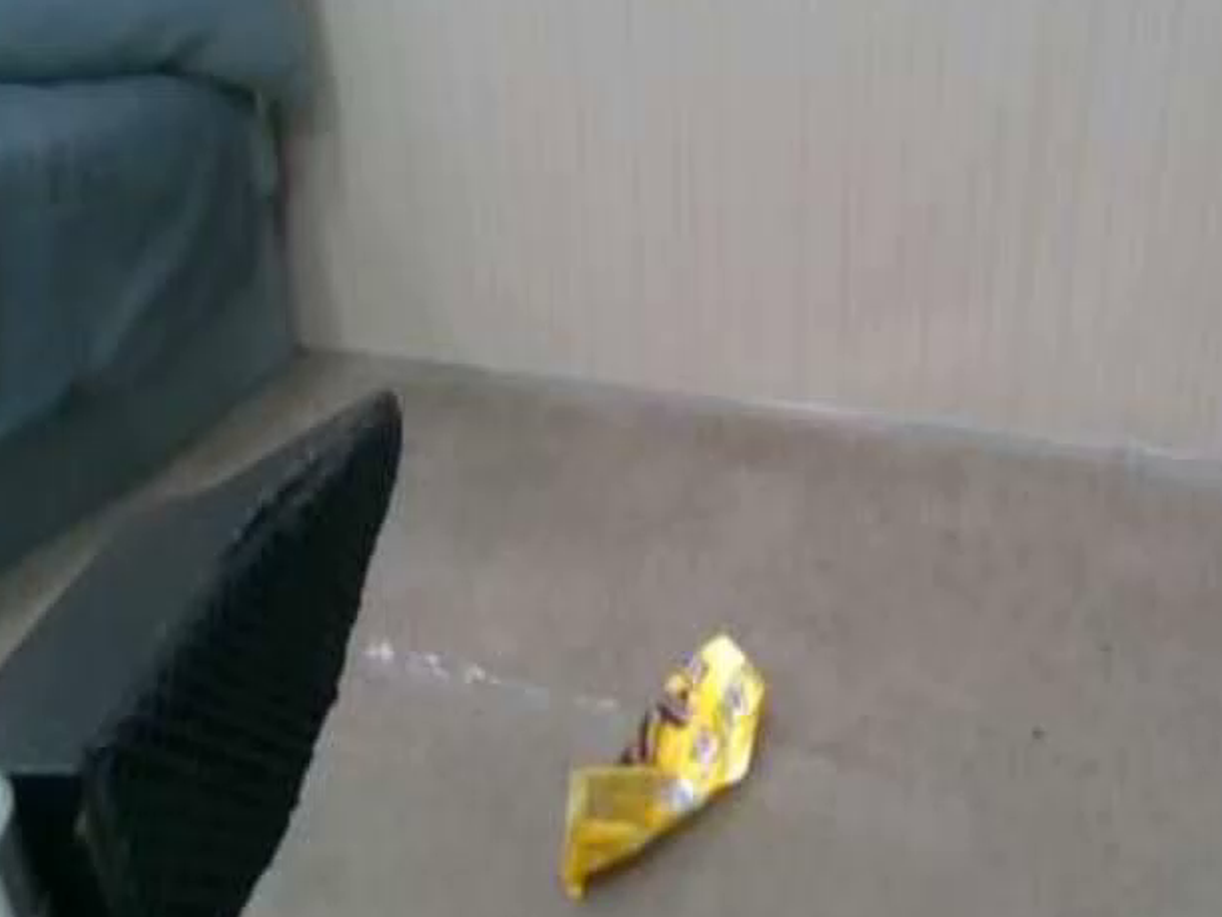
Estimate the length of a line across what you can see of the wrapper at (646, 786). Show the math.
Physical size ≈ 18.9 cm
Edges: (561, 872), (761, 672)
Size in the image = √((761 − 561)² + (872 − 672)²) = 283 px
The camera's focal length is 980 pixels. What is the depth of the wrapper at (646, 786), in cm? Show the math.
Distance from the camera = focal length × physical size ÷ size in the image = 980 × 18.9 ÷ 283 = 65.4 cm
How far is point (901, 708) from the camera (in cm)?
77.3
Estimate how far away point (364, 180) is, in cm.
120.2
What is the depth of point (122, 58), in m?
1.035
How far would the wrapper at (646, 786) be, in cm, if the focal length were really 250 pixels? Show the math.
Distance from the camera = focal length × physical size ÷ size in the image = 250 × 18.9 ÷ 283 = 16.7 cm
